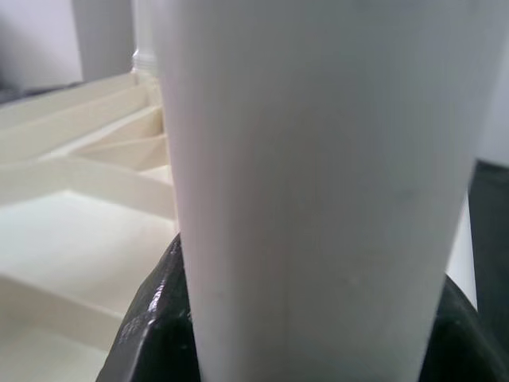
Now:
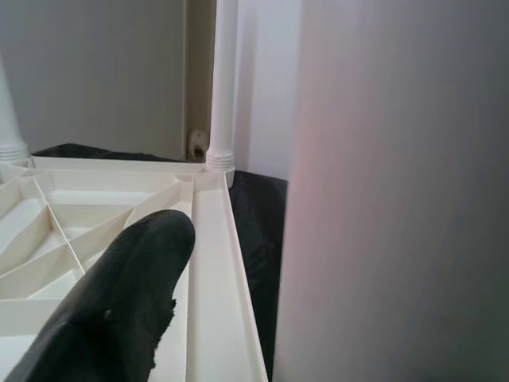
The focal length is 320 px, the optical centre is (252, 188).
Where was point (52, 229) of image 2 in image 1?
[160, 131]
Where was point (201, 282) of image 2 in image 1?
hidden
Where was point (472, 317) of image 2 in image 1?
out of view
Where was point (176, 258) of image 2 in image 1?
on the gripper
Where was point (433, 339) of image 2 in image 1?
out of view
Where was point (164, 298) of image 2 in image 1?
on the gripper
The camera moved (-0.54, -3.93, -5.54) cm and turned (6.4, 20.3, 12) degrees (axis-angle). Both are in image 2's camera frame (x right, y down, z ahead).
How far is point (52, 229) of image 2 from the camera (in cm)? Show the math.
In image 1: (160, 131)
Lens distortion: small
Without the rotation = (160, 131) rotated by (-6.4, -20.3, -12) degrees = (11, 197)
Parallax in x = 11 − 52 = -41 px
Pixels from centre = 11 − 252 = -241 px
Depth = (focal length × move right − pixels from centre × move ahead) ÷ parallax = (320 × (-0.54) − (-241) × (-5.54)) ÷ (-41) = (-172.8 − 1335.14) ÷ (-41) = -1507.94 ÷ (-41) = 36.8 cm
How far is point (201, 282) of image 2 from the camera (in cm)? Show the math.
In image 1: hidden, so can't triangulate
Depth by eye ≈ 30.7 cm
